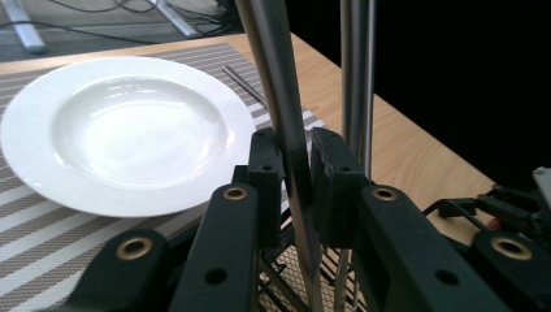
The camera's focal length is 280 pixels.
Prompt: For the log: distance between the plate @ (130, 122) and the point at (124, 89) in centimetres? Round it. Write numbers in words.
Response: Four centimetres

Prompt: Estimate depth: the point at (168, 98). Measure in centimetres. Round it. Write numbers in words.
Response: Thirty-two centimetres

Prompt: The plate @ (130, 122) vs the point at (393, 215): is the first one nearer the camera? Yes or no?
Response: No

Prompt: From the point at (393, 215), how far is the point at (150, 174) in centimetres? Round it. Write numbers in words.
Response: Twenty-four centimetres

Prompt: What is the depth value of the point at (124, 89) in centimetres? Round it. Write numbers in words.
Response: Thirty centimetres

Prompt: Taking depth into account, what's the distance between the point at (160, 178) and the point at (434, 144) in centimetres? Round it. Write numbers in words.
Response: Forty-two centimetres

